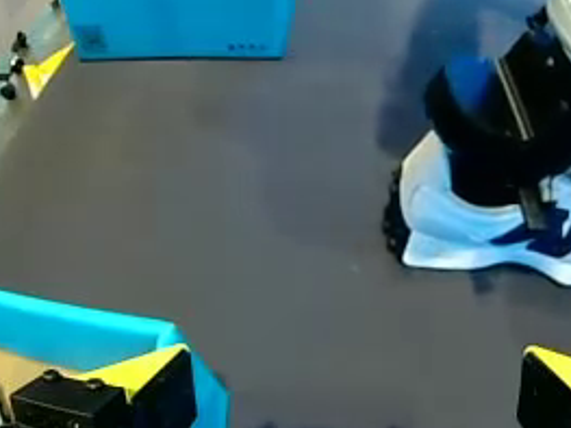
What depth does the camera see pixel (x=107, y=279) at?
40.2 cm.
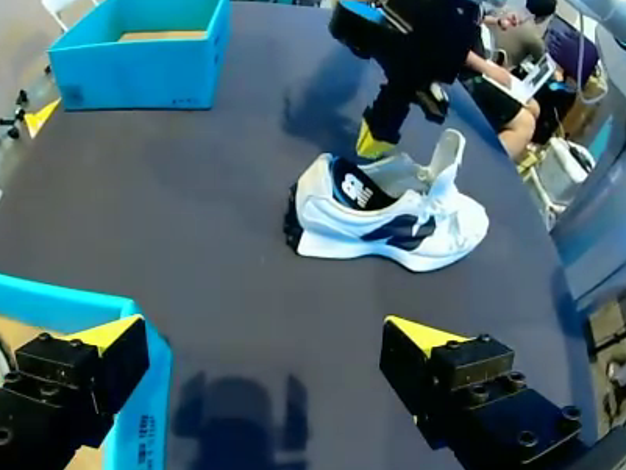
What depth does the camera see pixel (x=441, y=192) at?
35.5 cm.
